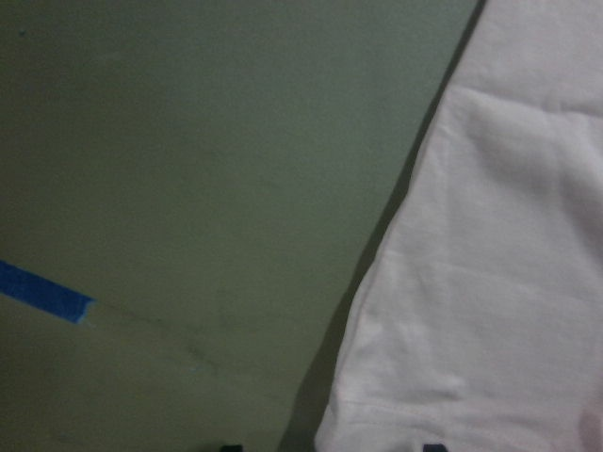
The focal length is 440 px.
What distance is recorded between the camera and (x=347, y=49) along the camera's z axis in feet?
0.467

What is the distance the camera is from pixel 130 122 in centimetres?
13.9

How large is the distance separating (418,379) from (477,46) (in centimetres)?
11.6

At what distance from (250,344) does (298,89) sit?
0.087 metres

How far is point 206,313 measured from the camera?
0.148 metres

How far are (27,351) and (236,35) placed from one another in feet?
0.404

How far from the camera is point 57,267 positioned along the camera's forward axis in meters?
0.142

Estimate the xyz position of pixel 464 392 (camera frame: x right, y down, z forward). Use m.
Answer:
(0.058, 0.059, 0.157)

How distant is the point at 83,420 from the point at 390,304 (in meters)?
0.111

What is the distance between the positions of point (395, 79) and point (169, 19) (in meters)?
0.074

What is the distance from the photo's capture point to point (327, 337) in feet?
0.500

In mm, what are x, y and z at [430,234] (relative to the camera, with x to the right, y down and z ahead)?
(44, 2, 151)

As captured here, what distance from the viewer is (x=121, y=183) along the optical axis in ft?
0.461

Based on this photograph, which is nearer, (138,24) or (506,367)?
(138,24)

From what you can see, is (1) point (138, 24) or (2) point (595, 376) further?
(2) point (595, 376)

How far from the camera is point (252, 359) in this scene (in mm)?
151

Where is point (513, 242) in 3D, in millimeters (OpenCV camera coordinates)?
(74, 5, 155)

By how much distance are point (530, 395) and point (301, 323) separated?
90 mm

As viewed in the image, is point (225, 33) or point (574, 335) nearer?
point (225, 33)

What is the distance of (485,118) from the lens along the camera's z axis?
14.9 centimetres

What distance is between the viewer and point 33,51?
0.439 feet
